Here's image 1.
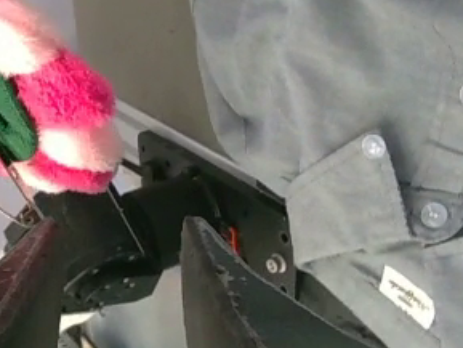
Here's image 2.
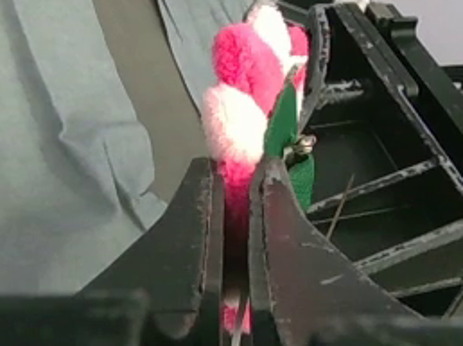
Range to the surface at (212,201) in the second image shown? 12 cm
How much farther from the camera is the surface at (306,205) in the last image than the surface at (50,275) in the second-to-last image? 8 cm
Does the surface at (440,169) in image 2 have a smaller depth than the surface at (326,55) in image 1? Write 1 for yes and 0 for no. 1
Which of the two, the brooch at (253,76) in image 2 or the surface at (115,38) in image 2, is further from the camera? the surface at (115,38) in image 2
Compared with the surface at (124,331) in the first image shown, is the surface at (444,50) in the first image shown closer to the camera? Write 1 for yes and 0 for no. 1
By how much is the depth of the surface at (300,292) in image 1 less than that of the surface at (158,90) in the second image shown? 7 cm
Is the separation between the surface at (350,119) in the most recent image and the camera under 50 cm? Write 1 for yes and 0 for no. 1
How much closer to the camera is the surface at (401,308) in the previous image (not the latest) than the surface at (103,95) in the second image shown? 9 cm
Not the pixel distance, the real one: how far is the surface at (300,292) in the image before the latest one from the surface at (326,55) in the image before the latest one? 17 cm
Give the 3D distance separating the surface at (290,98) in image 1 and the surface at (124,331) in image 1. 47 cm
